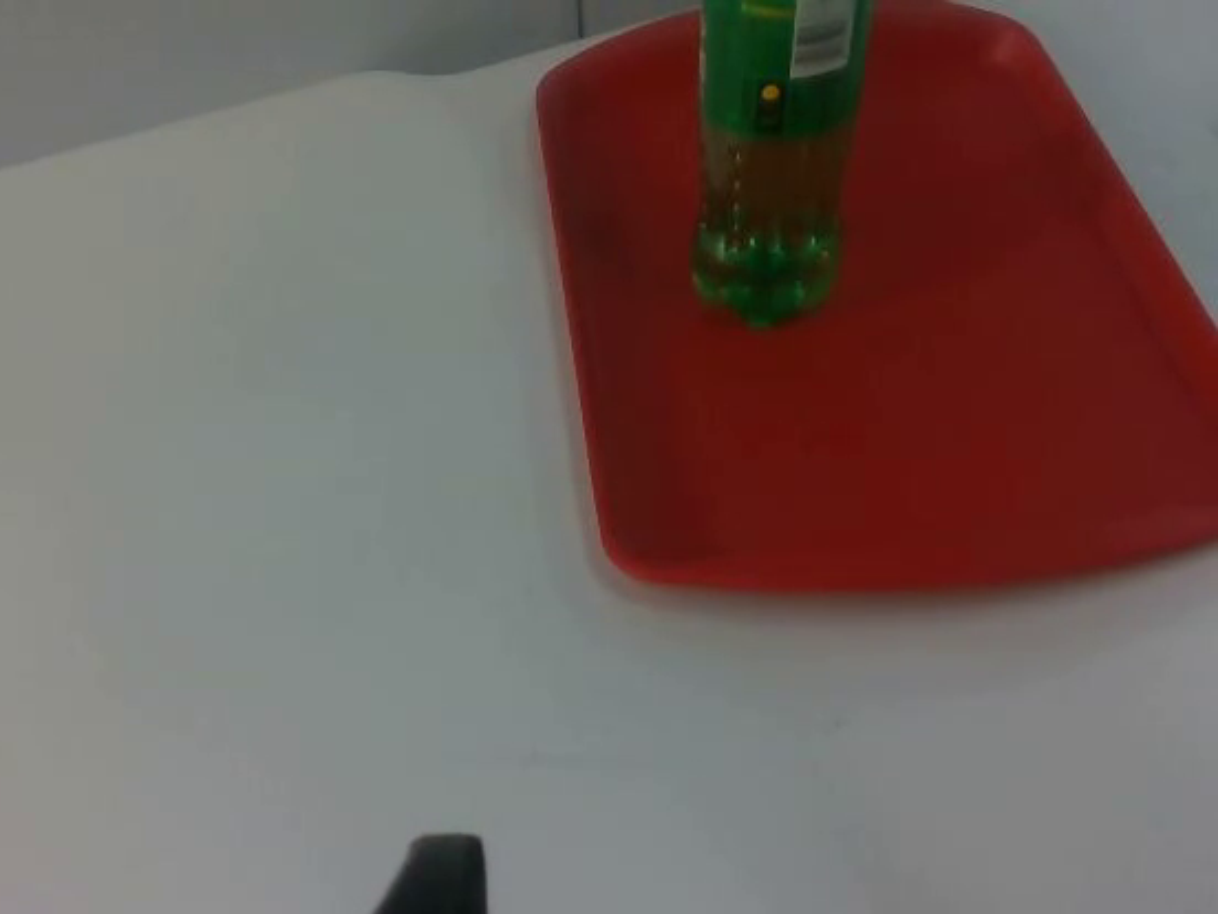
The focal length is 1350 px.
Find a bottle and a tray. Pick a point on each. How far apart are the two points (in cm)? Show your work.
Bottle: at (784, 60), depth ~ 48.4 cm
Tray: at (994, 407), depth ~ 54.3 cm
Difference in the image plane ~ 15.0 cm
Depth difference = 54.3 - 48.4 = 5.9 cm
Straight-line distance = sqrt(difference in the image plane**2 + depth difference**2) = sqrt(15.0**2 + 5.9**2) = 16.1 cm
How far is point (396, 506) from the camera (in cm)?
53.2
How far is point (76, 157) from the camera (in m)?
0.70
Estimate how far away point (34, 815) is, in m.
0.45
